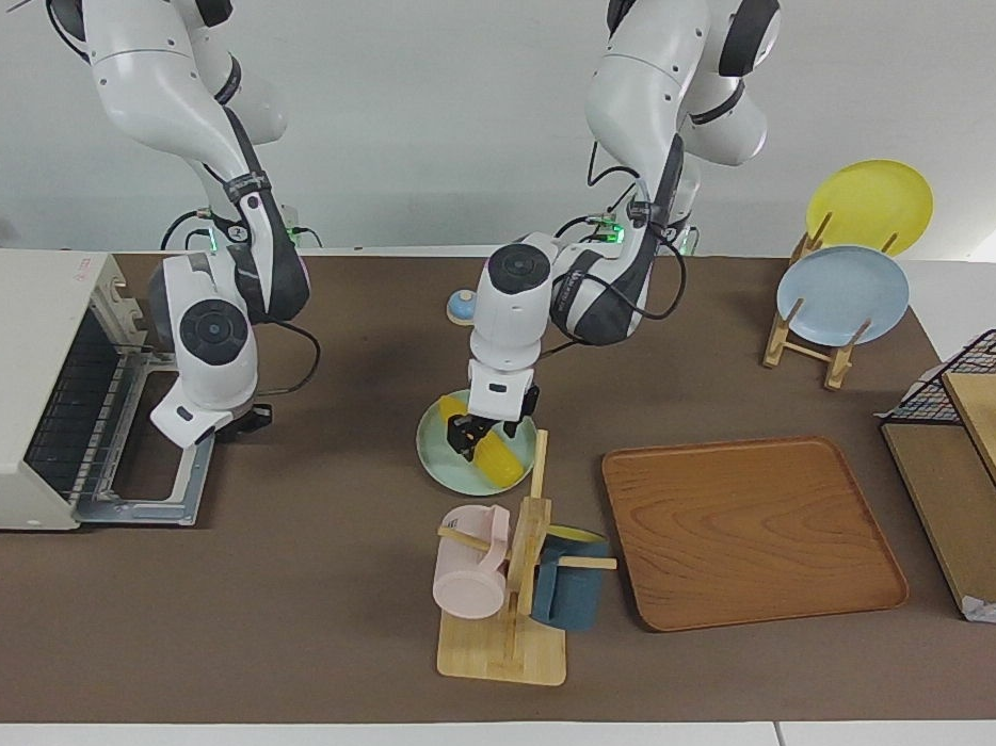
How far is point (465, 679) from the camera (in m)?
0.81
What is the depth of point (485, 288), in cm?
73.3
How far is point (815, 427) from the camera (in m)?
1.04
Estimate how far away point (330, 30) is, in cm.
149.8
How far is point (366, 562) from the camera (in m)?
0.90
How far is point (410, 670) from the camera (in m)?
0.82
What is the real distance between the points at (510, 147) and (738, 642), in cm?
136.2
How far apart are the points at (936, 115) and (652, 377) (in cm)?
136.8
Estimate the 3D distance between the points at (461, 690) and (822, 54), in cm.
168.7
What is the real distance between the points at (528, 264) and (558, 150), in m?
1.18
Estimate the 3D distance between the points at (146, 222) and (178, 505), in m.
1.30
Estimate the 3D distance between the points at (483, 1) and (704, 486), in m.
1.17
